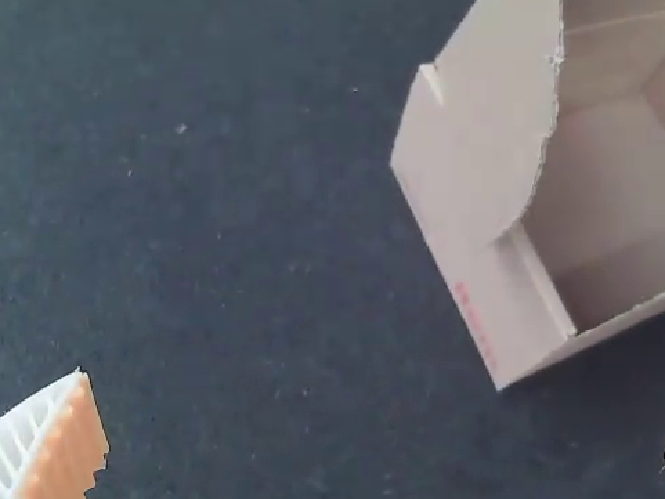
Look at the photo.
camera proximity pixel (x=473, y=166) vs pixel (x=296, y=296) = pixel (x=473, y=166)
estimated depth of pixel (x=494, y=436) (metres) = 0.343
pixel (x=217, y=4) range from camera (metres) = 0.421
